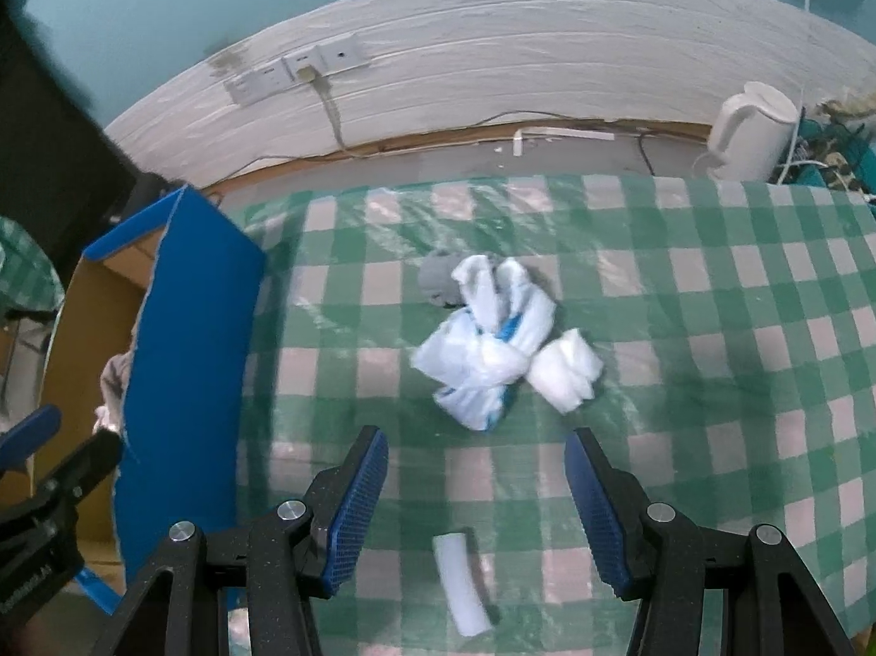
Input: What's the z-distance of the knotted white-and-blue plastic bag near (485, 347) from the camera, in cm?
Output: I'd say 23.2 cm.
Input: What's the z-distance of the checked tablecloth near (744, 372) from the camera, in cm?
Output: I'd say 23.5 cm.
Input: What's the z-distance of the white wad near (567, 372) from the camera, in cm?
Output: I'd say 22.9 cm.
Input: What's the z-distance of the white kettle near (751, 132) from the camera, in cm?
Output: I'd say 51.0 cm.
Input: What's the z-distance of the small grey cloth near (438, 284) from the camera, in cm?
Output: I'd say 25.4 cm.
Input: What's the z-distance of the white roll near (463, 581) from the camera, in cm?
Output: I'd say 20.7 cm.
